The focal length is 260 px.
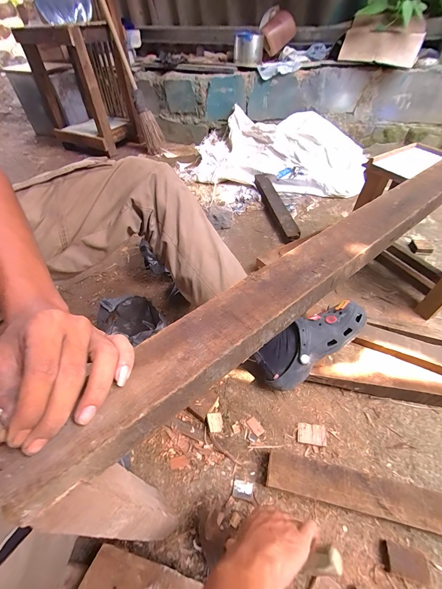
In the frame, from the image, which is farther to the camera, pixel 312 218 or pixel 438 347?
pixel 312 218

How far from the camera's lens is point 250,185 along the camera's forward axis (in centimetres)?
122.1

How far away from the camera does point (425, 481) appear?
49.1 cm

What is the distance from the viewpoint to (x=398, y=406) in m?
0.577

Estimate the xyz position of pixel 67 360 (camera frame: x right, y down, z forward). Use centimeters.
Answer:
(-10.8, 4.6, 18.6)

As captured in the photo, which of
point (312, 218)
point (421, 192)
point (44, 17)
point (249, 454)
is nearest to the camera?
point (421, 192)

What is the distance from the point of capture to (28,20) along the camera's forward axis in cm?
127.5

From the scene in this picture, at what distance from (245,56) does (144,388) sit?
171.1 cm

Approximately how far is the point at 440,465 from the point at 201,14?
7.742ft

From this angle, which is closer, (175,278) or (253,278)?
(253,278)

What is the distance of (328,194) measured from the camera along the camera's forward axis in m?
1.135

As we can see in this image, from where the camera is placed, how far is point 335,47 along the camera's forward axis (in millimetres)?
1307

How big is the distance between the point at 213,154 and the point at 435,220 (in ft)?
3.265

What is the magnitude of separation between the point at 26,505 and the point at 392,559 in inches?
21.53

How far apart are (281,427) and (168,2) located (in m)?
2.396

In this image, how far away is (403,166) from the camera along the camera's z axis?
753 millimetres

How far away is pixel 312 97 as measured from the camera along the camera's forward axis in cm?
128.8

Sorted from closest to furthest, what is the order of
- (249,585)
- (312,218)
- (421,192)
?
1. (249,585)
2. (421,192)
3. (312,218)

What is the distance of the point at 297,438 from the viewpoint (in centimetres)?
54.2

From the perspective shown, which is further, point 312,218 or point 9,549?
point 312,218

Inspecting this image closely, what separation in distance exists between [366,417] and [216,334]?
0.511 metres

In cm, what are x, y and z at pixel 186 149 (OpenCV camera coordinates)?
(-21.0, -87.9, 160.1)

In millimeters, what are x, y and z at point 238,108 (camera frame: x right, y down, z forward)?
(92, -987, 1408)
